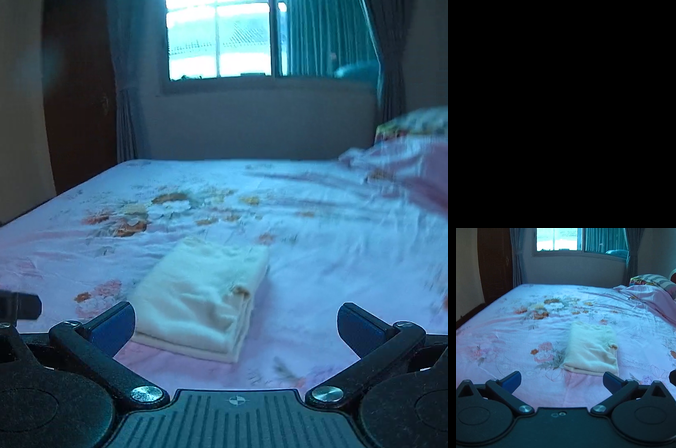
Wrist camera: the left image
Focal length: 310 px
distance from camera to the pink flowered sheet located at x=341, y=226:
0.73 m
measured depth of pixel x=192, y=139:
2.26 m
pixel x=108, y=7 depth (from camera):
1.85 m
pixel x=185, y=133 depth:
2.26 m
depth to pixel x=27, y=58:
2.18 m
